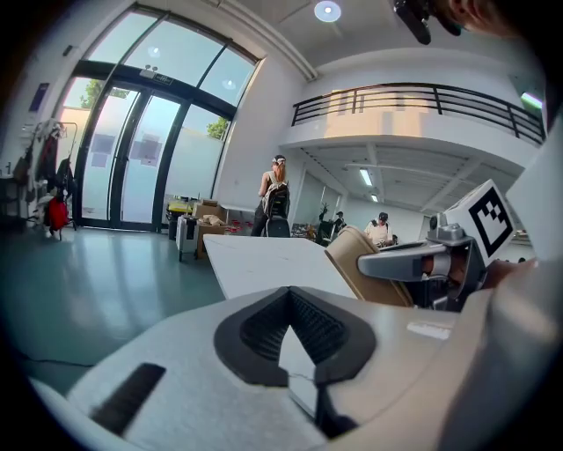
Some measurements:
Input: closest to cam between the surface at x=325, y=137 and the surface at x=229, y=250? Answer in a sentence.
Output: That would be the surface at x=229, y=250.
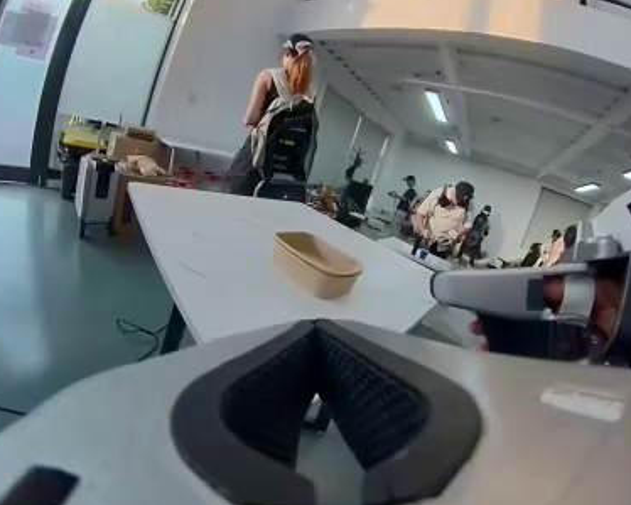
Input: closest to cam between the surface at x=420, y=63 and the surface at x=508, y=181? Answer in a sentence.
Output: That would be the surface at x=420, y=63.
